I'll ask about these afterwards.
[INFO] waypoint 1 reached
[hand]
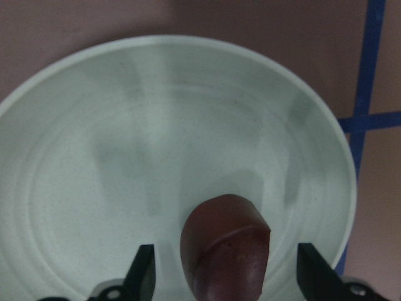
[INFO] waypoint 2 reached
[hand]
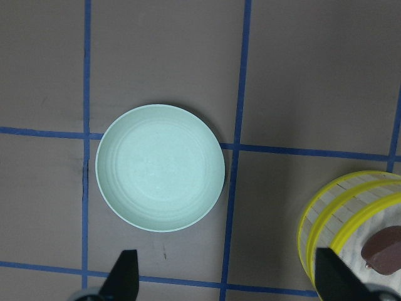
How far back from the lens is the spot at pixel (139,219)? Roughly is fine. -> 47 centimeters
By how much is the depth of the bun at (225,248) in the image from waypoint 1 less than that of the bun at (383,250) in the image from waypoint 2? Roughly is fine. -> 23 centimeters
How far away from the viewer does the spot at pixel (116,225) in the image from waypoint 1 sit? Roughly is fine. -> 17 centimeters
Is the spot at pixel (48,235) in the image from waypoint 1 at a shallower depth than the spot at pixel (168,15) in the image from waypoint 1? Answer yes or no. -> no
